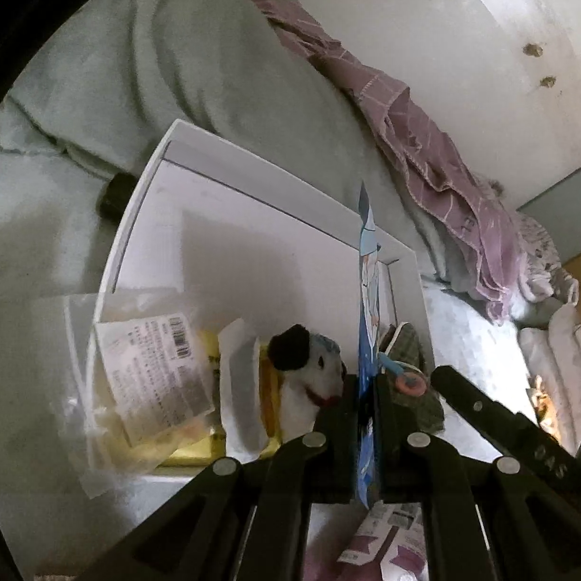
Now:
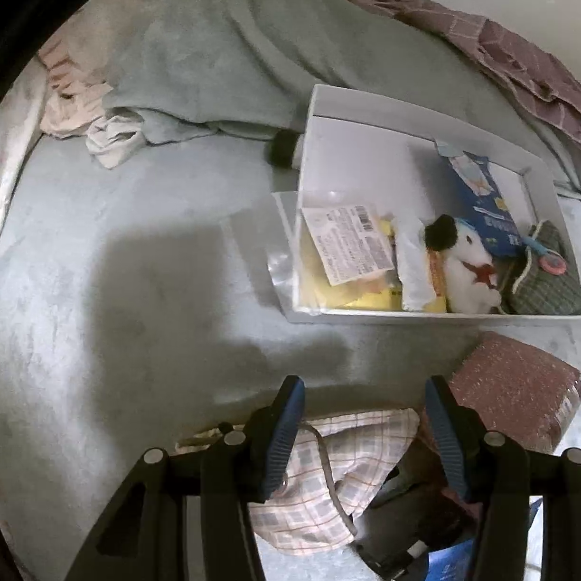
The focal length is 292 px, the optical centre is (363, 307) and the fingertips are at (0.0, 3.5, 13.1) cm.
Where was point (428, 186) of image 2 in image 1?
[279, 281]
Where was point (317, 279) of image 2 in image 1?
[115, 440]
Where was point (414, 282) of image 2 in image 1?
[239, 425]
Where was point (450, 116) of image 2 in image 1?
[324, 193]
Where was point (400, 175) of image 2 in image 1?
[244, 263]
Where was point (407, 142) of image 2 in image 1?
[263, 215]
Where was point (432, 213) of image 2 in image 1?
[280, 320]
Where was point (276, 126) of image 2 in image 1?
[116, 165]
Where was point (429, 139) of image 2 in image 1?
[293, 215]
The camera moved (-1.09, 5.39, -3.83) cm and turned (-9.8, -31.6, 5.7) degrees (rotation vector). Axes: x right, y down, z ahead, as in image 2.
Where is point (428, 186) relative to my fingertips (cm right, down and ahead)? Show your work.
Same point in image 1: (279, 281)
Lens distortion: too large to triangulate
Estimated depth ≈ 24.2 cm
Right of the camera ≈ 5.9 cm
Down from the camera ≈ -10.9 cm
Offset = (right, down, depth) - fingertips = (5.9, -10.9, 24.2) - (0.0, 3.5, 13.1) = (5.9, -14.4, 11.1) cm
Between the fingers? no
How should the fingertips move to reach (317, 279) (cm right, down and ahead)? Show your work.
Same point in image 1: (115, 440)
Lens distortion: too large to triangulate
Estimated depth ≈ 15.5 cm
Right of the camera = (x - centre x) · depth / focal length = (317 - 363) · 15.5 / 292 = -2.4 cm
Down from the camera = (y - centre y) · depth / focal length = (279 - 307) · 15.5 / 292 = -1.5 cm
Offset = (right, down, depth) - fingertips = (-2.4, -1.5, 15.5) - (0.0, 3.5, 13.1) = (-2.4, -5.0, 2.4) cm
Between the fingers? no
